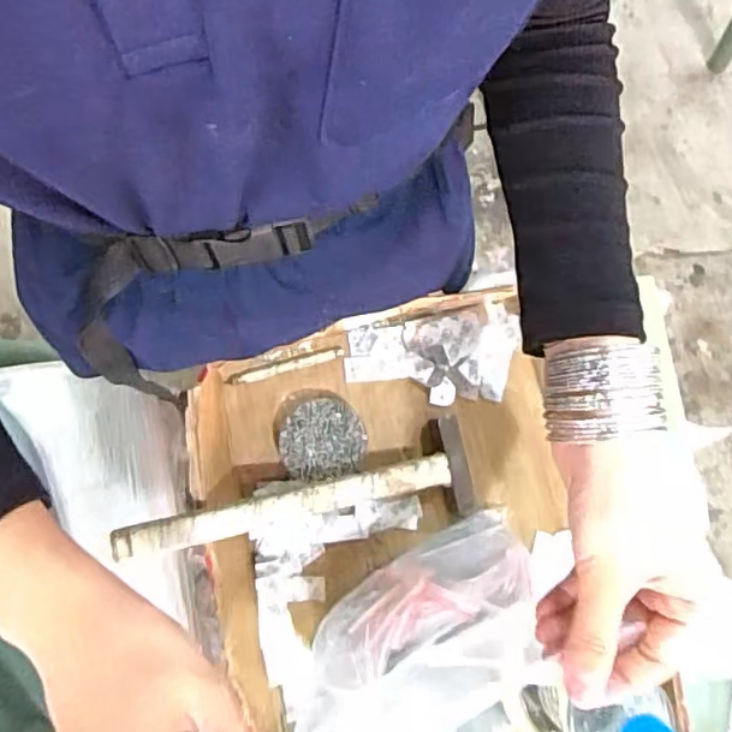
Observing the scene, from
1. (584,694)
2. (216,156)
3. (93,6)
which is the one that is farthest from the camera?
(584,694)

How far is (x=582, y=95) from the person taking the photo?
1.142ft

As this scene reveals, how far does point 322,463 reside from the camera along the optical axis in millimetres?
485

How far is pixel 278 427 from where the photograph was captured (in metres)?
0.502

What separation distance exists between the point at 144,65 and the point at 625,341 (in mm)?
233

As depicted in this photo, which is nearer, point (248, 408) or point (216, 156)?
point (216, 156)

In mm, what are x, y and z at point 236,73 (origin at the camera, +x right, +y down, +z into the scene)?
(-38, -86, 199)

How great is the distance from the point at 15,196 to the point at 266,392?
25.9 centimetres

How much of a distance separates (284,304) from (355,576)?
0.696ft

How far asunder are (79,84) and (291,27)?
0.060m

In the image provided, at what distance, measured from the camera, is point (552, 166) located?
0.357 meters

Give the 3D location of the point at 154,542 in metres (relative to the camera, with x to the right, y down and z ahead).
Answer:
(-0.124, 0.102, 0.414)

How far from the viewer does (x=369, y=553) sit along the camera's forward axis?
1.630 ft

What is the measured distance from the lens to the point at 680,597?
12.35 inches

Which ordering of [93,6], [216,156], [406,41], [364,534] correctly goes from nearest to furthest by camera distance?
1. [93,6]
2. [406,41]
3. [216,156]
4. [364,534]

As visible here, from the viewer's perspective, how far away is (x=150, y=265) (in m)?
0.344

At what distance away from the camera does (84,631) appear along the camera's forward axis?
274mm

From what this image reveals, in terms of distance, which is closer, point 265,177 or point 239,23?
point 239,23

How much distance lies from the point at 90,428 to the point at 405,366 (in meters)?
0.331

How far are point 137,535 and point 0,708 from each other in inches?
11.56

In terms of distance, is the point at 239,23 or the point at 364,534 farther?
the point at 364,534

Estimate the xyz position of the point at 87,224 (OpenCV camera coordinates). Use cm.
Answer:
(-12.5, -6.4, 30.4)

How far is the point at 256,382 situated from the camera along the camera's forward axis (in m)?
0.500
